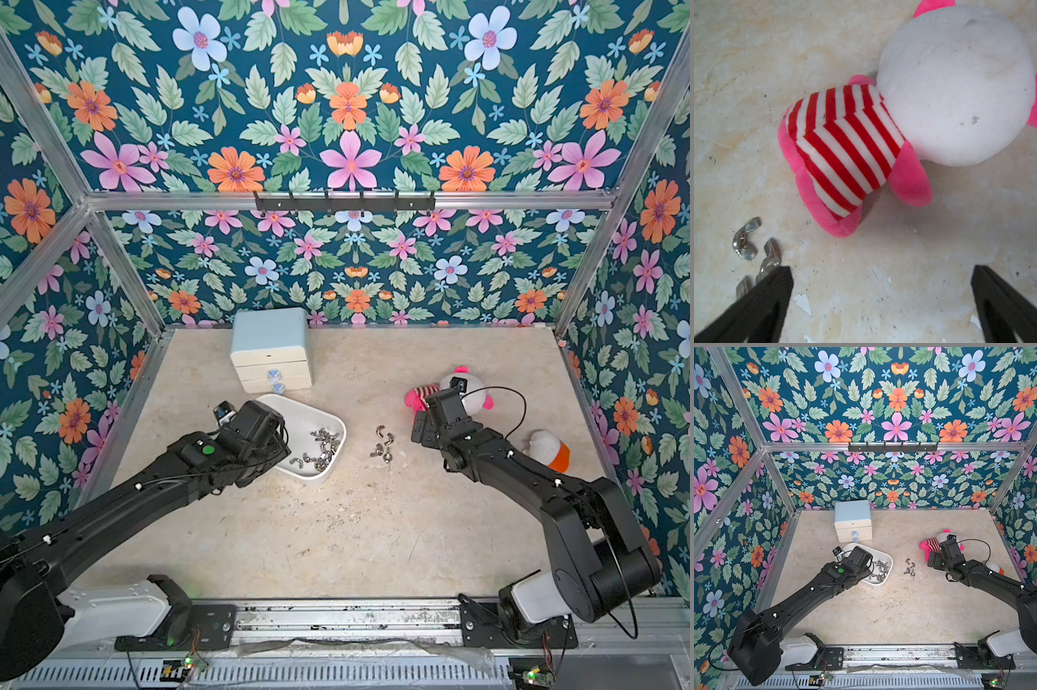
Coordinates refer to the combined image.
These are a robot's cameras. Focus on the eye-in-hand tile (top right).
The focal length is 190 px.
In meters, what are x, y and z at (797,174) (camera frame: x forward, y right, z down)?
(0.129, -0.044, 0.002)

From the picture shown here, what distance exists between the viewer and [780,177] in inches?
7.99

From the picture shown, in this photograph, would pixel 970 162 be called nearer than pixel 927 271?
Yes

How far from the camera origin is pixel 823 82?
0.22 m

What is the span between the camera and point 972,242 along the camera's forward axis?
0.16 m

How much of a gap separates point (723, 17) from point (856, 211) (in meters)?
0.32

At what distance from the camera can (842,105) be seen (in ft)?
0.40

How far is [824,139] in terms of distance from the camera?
0.383 feet

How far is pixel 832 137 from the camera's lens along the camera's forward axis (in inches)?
4.61

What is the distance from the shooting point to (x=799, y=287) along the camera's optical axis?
6.86 inches

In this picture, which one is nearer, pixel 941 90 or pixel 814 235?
pixel 941 90

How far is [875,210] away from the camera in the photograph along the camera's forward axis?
17.7cm

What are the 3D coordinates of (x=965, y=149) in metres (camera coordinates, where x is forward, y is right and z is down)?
(0.118, 0.064, -0.013)

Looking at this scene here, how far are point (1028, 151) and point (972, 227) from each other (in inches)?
3.20

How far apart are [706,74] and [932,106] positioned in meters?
0.29

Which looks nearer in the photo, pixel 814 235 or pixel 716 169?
pixel 814 235

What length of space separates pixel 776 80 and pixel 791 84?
0.02 metres
